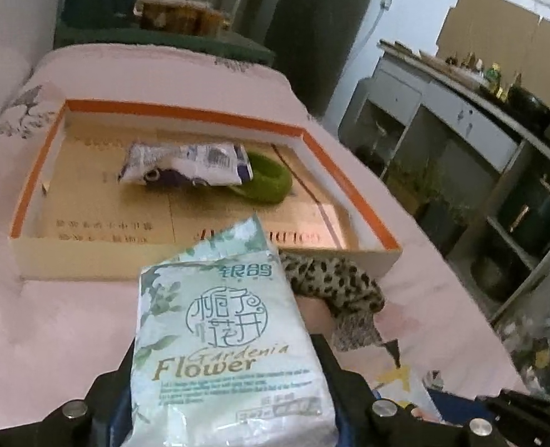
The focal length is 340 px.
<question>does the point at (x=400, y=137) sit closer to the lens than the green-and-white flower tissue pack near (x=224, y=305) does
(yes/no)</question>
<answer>no</answer>
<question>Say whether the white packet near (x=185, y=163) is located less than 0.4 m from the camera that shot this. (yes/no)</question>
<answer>yes</answer>
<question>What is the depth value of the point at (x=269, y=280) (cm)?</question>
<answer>11.4 cm</answer>
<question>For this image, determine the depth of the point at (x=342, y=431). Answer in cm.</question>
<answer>7.3 cm</answer>
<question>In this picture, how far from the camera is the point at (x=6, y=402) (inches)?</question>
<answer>4.4 in</answer>
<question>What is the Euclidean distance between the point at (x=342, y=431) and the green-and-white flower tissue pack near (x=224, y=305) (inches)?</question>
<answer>2.1 in</answer>
